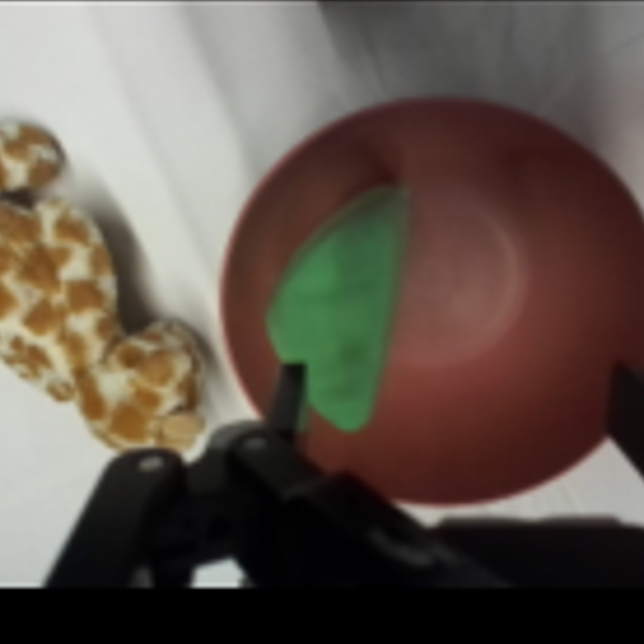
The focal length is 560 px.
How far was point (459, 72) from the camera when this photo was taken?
24.4 cm

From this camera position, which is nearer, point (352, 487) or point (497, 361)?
point (352, 487)

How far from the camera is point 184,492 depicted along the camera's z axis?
10.5cm

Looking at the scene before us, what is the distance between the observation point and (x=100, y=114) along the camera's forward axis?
0.941 feet

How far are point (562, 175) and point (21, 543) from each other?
1.370 feet

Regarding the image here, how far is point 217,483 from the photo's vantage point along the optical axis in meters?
0.106

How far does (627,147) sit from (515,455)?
0.485 feet

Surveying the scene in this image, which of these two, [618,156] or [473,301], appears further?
[473,301]

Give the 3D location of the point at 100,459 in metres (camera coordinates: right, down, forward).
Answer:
(-0.139, 0.087, 0.370)

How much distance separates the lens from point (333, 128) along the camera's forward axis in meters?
0.209

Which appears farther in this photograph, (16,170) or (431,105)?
(16,170)

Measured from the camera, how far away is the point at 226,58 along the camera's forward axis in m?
0.263

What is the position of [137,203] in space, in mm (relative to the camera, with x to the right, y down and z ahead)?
(-96, -63, 300)

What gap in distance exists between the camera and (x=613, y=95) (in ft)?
0.764

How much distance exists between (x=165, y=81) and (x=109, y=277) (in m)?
0.098

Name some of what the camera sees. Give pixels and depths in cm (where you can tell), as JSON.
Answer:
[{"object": "spotted giraffe toy", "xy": [35, 291], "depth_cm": 27.2}, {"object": "green triangle", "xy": [347, 315]}]

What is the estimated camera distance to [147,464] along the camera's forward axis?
0.343ft
